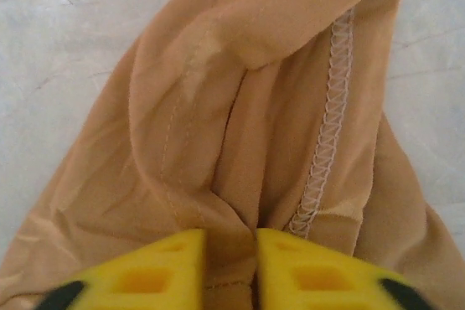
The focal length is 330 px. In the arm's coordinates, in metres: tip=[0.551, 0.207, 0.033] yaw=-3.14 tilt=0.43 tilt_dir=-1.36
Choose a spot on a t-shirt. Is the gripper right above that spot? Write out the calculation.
T-shirt: pixel (213, 130)
Where the gripper would land: (230, 245)
Gap right in the picture: about -0.004 m
Gap up in the picture: about 0.033 m
Picture right, in the arm's axes = (cos(yaw), sin(yaw)) = (cos(-3.14), sin(-3.14)) = (-1.000, -0.002)
Picture up, in the arm's axes = (-sin(yaw), cos(yaw)) = (0.002, -1.000)
Move = gap right * picture right + gap up * picture up = -0.004 * (-1.000, -0.002) + 0.033 * (0.002, -1.000) = (0.004, -0.033) m
Target = tip + move = (0.551, 0.207) + (0.004, -0.033) = (0.555, 0.174) m
Distance to move = sqrt(0.004^2 + (-0.033)^2) = 0.033 m
Lined up (within 0.02 m)? 0.033 >= 0.02, so no
